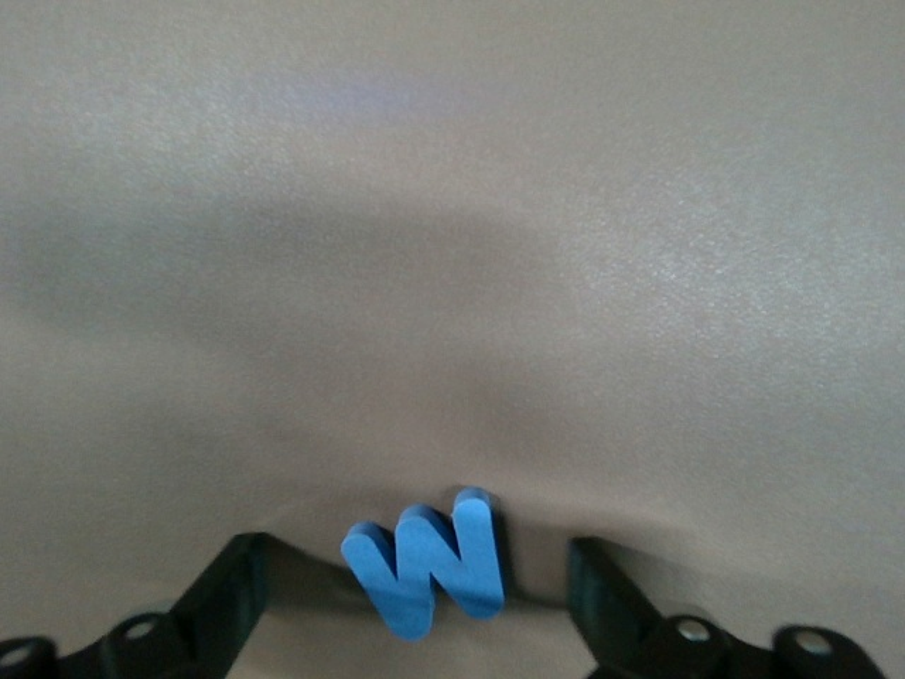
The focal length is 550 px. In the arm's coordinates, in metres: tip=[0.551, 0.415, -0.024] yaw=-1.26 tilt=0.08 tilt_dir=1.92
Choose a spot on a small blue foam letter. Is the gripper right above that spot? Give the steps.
Small blue foam letter: pixel (457, 559)
Going straight down, the gripper lands at: (419, 541)
Offset right in the picture ~ 0.013 m
Offset up in the picture ~ 0.008 m, ignoring height (the point only appears below the landing spot because of the viewpoint)
Picture right, in the arm's axes = (cos(yaw), sin(yaw)) = (cos(-1.26), sin(-1.26)) = (0.306, -0.952)
Picture up, in the arm's axes = (-sin(yaw), cos(yaw)) = (0.952, 0.306)
Move = offset right * picture right + offset up * picture up = 0.013 * (0.306, -0.952) + 0.008 * (0.952, 0.306) = (0.012, -0.010) m
Target = tip + move = (0.551, 0.415) + (0.012, -0.010) = (0.563, 0.405) m
Distance to move = sqrt(0.012**2 + (-0.010)**2) = 0.016 m
Lined up (within 0.02 m)? 0.016 < 0.02, so yes
